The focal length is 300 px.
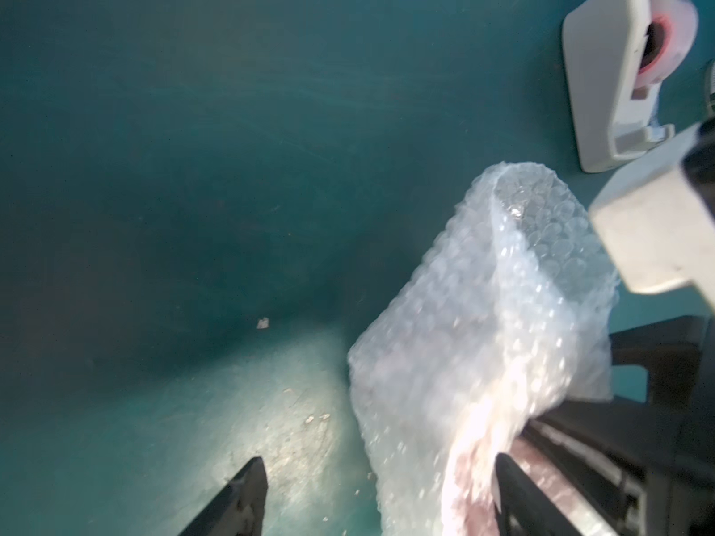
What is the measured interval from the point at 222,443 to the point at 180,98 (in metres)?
0.163

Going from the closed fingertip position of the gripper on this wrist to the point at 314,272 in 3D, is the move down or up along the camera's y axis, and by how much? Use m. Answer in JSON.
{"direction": "up", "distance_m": 0.050}

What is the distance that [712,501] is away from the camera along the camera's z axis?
8.2 cm

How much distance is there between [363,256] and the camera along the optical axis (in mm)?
182

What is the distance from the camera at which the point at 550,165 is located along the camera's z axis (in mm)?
227

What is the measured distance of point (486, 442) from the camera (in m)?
0.110

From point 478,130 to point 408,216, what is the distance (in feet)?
0.264

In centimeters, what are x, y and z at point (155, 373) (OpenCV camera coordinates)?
(-9.7, 4.8, 15.2)

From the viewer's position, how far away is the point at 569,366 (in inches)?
4.74

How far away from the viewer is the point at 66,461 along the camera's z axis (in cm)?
14.2

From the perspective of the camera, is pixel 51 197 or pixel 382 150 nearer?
pixel 51 197

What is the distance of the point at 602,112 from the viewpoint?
0.698 feet

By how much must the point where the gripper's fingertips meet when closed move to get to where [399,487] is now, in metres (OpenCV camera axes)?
(0.010, 0.035, 0.031)

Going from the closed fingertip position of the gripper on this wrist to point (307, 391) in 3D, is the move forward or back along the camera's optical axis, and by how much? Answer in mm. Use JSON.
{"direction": "forward", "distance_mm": 80}

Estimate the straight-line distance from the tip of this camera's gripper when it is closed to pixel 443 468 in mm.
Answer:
31

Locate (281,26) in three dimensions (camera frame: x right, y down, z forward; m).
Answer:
(-0.040, -0.121, 0.167)

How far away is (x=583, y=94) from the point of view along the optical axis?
8.66 inches

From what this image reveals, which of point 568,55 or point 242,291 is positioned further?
point 568,55

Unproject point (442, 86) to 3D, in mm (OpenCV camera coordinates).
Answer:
(57, -112, 196)

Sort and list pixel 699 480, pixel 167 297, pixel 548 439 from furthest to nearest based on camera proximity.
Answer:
pixel 167 297 → pixel 548 439 → pixel 699 480

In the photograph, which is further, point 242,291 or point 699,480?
point 242,291

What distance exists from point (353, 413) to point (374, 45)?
0.685ft

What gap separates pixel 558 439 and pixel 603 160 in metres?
0.211

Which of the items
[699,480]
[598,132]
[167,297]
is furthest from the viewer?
[598,132]

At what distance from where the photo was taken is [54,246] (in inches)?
5.54

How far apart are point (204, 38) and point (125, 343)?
0.470 feet

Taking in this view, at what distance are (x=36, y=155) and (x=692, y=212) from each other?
9.07 inches
